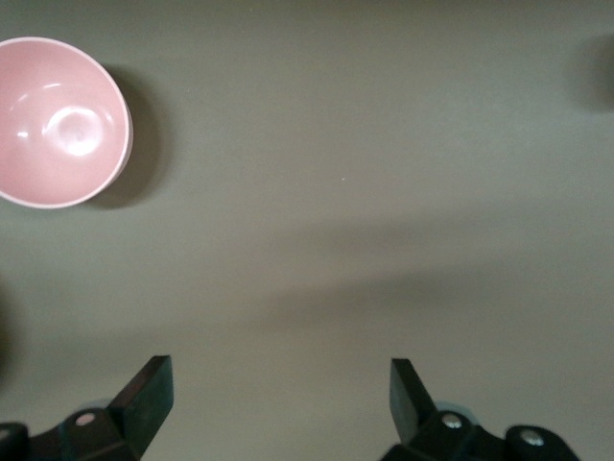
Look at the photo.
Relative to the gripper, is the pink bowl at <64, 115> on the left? yes
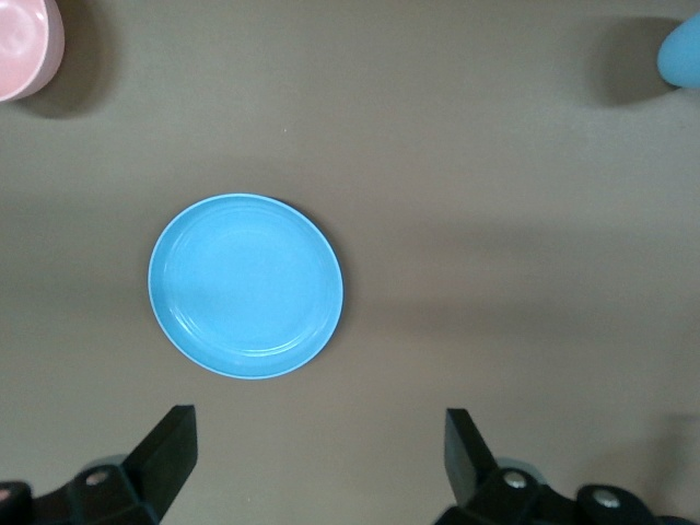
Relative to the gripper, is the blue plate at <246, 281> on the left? yes
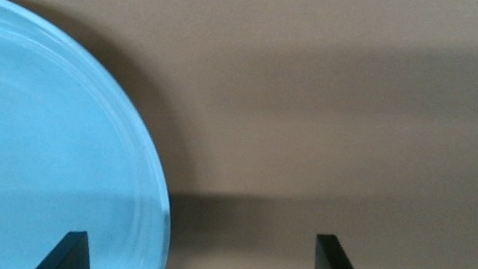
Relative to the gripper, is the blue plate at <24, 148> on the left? yes
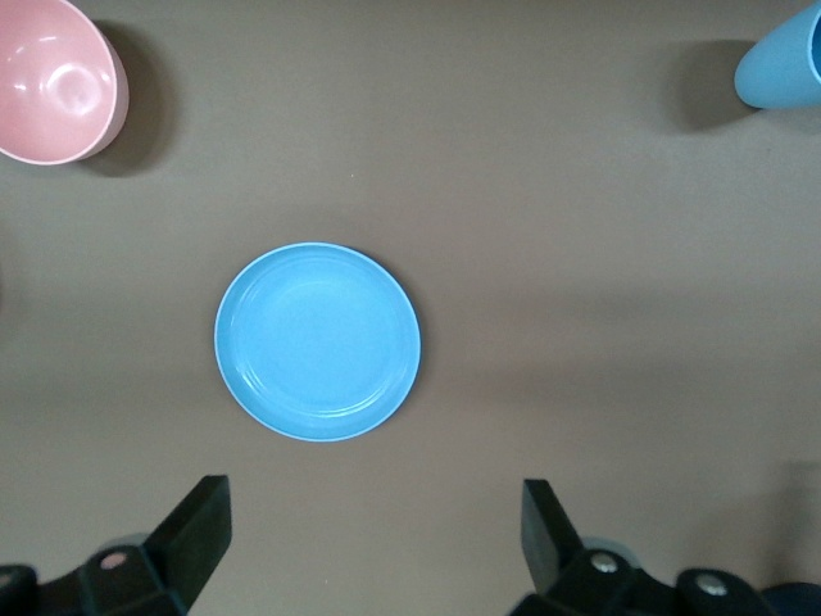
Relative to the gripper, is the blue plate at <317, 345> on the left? yes
